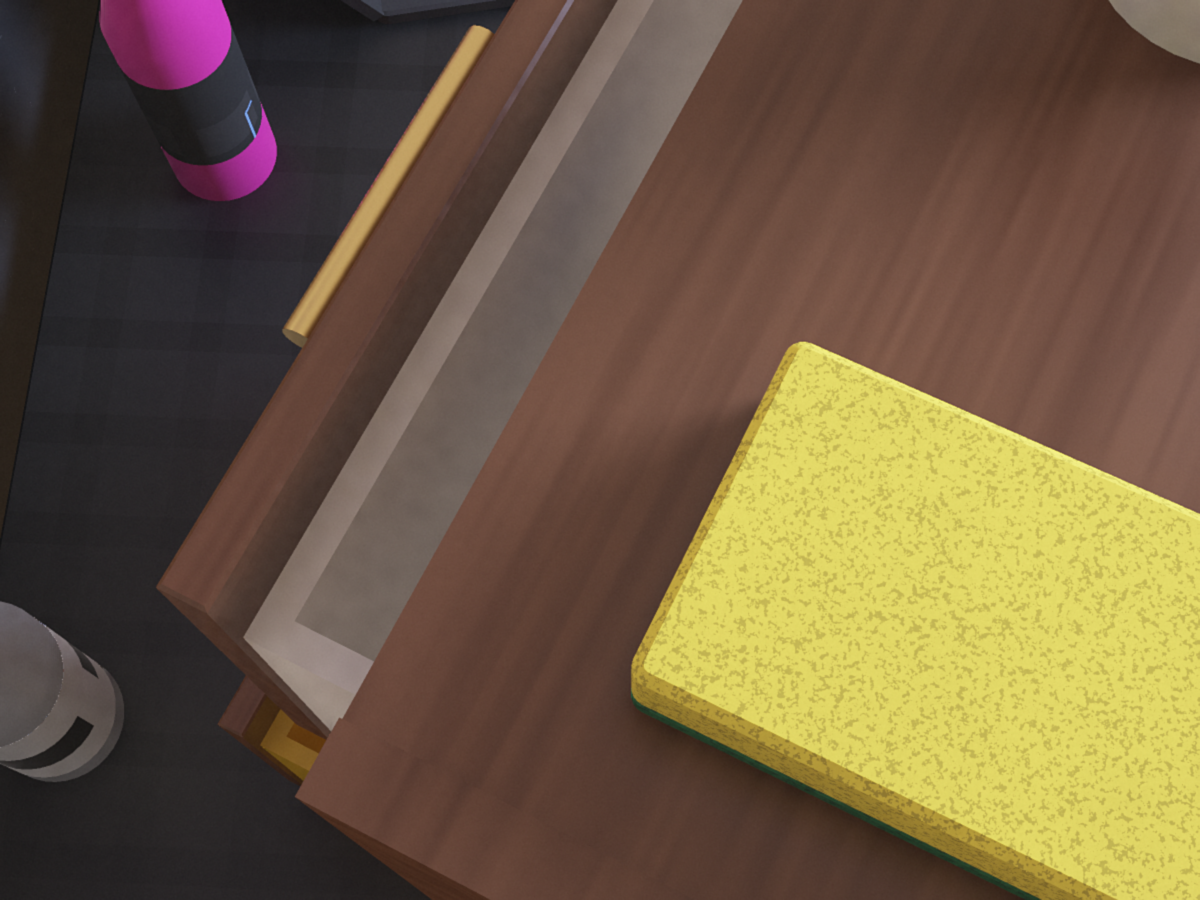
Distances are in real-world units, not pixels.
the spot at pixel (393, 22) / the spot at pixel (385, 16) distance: 0.8 centimetres
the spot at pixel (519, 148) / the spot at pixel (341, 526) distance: 9.8 centimetres
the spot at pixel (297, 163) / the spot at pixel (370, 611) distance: 57.8 centimetres
